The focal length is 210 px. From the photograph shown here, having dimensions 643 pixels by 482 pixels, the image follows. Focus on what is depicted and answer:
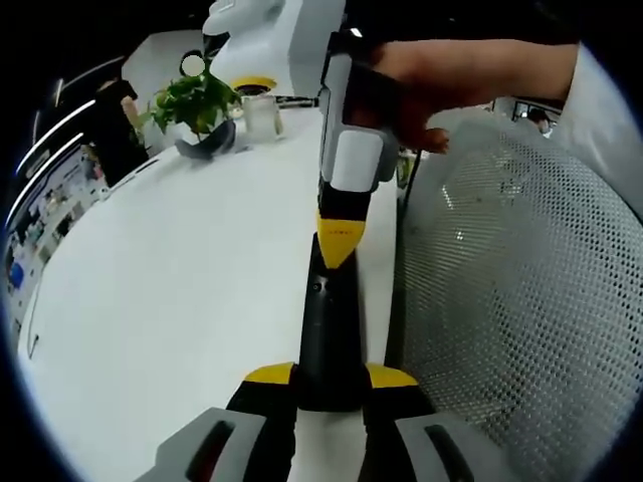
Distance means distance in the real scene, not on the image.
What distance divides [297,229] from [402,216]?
12.5cm

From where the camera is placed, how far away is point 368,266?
0.18 metres

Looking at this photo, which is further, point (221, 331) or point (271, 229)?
point (271, 229)

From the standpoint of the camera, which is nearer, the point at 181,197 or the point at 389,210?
the point at 389,210

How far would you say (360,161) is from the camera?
0.281 feet

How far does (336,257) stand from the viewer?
0.451ft

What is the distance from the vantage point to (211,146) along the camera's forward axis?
451 millimetres

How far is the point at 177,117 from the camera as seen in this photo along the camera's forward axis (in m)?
0.36

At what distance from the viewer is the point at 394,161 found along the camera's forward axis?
101mm

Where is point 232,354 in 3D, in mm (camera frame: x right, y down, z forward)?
(-71, 69, 128)

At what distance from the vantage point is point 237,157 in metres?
0.42

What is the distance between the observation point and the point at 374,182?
0.313 ft

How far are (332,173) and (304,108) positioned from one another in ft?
4.23

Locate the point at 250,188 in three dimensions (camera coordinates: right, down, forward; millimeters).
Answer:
(-127, -107, 299)

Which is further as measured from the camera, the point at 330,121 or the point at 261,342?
the point at 261,342

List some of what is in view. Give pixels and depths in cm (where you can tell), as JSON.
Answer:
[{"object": "clear cup", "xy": [259, 115]}, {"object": "white table", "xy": [181, 281], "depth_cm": 17.4}, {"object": "potted plant", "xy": [196, 101], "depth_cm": 35.6}, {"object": "slim black remote control", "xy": [327, 321], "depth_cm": 13.1}]

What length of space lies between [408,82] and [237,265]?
0.20 metres

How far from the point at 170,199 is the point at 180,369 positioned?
33.3 centimetres
